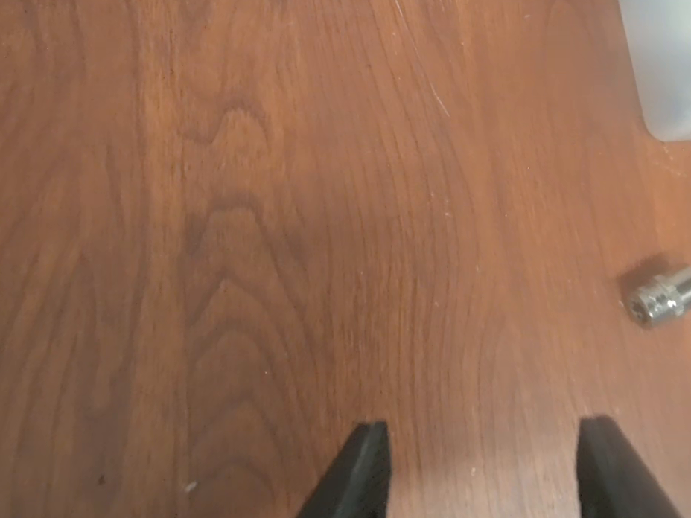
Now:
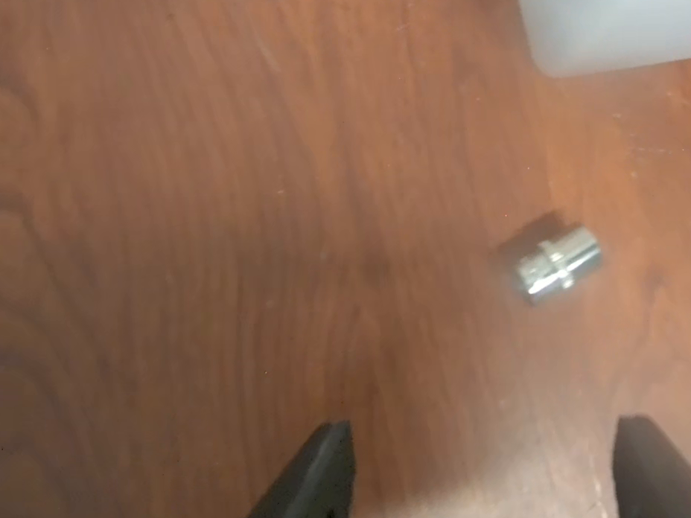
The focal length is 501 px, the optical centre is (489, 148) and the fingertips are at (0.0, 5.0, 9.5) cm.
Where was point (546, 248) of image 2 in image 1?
[660, 281]
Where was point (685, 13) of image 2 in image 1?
out of view
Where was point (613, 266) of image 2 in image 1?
out of view
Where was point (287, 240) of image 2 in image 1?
[451, 254]
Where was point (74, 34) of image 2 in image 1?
[298, 74]
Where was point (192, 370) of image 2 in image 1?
[376, 351]
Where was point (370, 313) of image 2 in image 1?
[513, 321]
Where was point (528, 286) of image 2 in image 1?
[647, 311]
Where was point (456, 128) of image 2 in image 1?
[583, 175]
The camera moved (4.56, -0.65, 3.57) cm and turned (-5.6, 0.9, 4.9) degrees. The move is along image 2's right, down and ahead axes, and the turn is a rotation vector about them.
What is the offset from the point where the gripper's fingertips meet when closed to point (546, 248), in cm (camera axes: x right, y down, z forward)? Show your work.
In image 1: (660, 281)
Lens distortion: small
Corrected for the turn = (660, 281) rotated by (5.6, -0.9, -4.9) degrees = (656, 215)
Shift in x = 656 − 546 = 110 px
Pixels from centre = 656 − 489 = 167 px
Depth = (focal length × move right − pixels from centre × move ahead) ÷ shift = (501 × 4.56 − 167 × 3.57) ÷ 110 = (2284.56 − 596.19) ÷ 110 = 1688.37 ÷ 110 = 15.3 cm
Right of the camera ≈ 1.8 cm
Down from the camera ≈ 2.9 cm
From the fingertips = (right, down, depth) − fingertips = (1.8, 2.9, 15.3) − (0.0, 5.0, 9.5) = (1.8, -2.1, 5.8) cm
If I closed now, would that point be between the fingertips? no
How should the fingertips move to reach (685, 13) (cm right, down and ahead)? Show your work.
In image 1: out of view, so can't triangulate
Estimated depth ≈ 12.7 cm
Right of the camera ≈ 5.0 cm
Down from the camera ≈ -3.2 cm
From the fingertips = (right, down, depth) − fingertips = (5.0, -3.2, 12.7) − (0.0, 5.0, 9.5) = (5.0, -8.2, 3.2) cm
If I closed now, would that point be between the fingertips? no
